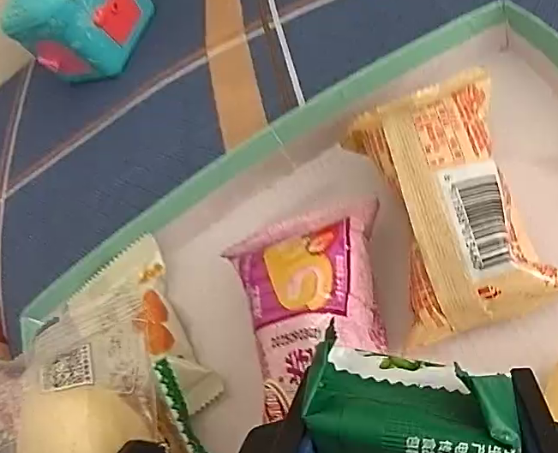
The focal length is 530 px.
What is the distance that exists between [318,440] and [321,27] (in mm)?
244

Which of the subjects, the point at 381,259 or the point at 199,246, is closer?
the point at 381,259

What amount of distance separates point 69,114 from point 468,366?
327mm

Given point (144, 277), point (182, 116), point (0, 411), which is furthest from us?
point (182, 116)

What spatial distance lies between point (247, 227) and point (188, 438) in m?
0.10

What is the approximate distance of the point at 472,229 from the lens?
164 mm

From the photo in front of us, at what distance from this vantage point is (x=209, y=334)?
0.785ft

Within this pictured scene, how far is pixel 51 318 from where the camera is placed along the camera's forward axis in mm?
269

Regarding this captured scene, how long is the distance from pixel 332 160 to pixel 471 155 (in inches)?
3.30

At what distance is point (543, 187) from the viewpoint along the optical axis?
19.6 cm

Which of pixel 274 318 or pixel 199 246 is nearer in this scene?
pixel 274 318

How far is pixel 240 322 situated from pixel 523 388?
0.16 m

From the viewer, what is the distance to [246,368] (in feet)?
0.74

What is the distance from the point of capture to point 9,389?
0.509 ft

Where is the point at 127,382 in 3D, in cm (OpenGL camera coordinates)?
(-7.1, -6.8, -22.6)

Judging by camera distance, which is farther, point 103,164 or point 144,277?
point 103,164

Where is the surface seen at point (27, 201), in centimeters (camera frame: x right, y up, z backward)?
(-18.4, 1.8, -35.0)

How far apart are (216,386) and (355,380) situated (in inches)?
5.30

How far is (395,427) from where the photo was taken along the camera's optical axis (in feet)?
0.29

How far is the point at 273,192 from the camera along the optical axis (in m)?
0.25

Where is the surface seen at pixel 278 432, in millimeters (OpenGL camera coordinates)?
(-1, -38, -92)

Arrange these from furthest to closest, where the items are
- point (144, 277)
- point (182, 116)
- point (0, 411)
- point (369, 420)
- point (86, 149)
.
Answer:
point (86, 149), point (182, 116), point (144, 277), point (0, 411), point (369, 420)

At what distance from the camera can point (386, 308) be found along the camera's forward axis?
0.21 meters
